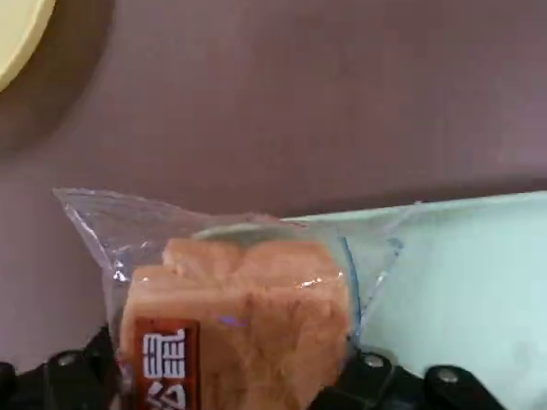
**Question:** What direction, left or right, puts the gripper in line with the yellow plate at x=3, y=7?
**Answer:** left

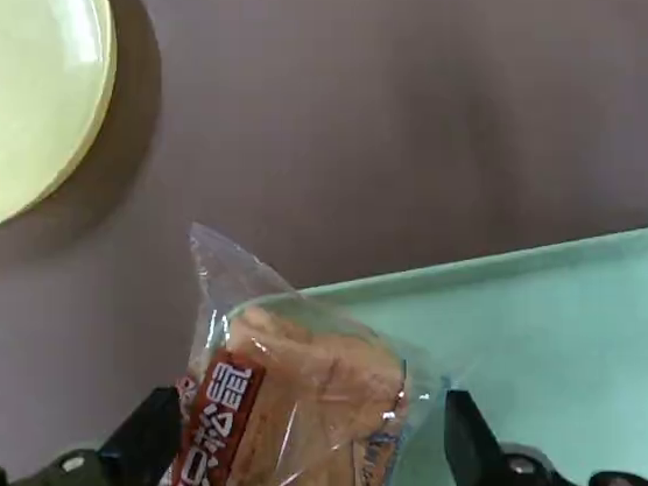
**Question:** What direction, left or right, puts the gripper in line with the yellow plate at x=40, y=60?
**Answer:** left

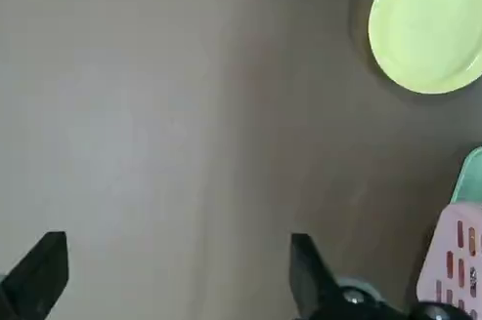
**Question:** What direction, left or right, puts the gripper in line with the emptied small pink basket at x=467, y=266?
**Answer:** right

